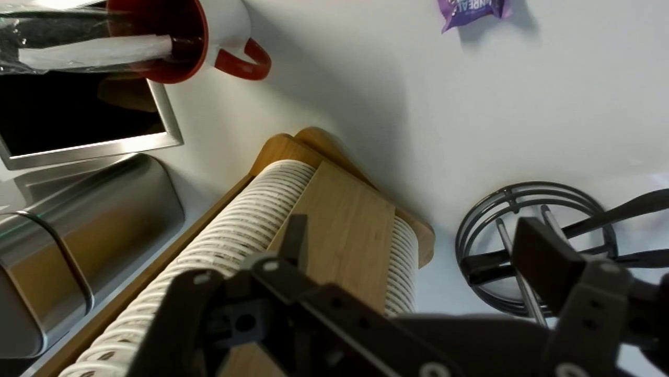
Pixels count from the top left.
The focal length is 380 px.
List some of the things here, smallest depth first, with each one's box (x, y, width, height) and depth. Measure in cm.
clear plastic wrapped utensil: [0, 4, 174, 70], 27.7 cm
red and white mug: [107, 0, 164, 84], 33.1 cm
silver picture frame: [0, 80, 183, 90], 46.7 cm

